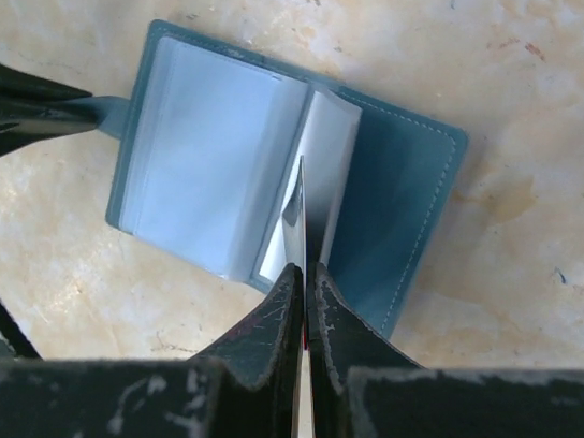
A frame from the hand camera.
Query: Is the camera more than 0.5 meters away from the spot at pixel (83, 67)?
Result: nope
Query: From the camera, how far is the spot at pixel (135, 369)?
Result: 0.034 meters
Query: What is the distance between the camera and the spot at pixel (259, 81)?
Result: 0.197 meters
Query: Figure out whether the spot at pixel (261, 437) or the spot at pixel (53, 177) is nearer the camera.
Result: the spot at pixel (261, 437)
